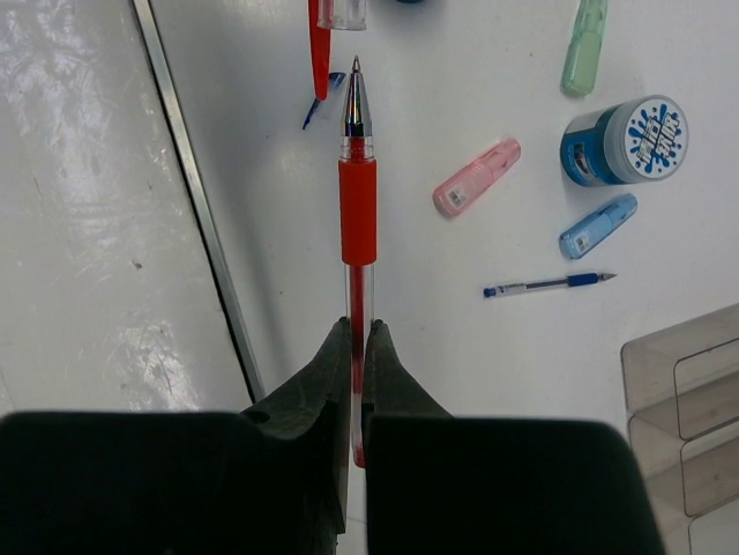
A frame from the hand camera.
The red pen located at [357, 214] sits 12.2 centimetres from the camera.
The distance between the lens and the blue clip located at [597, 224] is 40.0 centimetres.
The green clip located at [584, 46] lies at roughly 37.5 centimetres from the camera.
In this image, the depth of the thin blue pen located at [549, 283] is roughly 40.5 centimetres.
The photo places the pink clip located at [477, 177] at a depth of 36.4 centimetres.
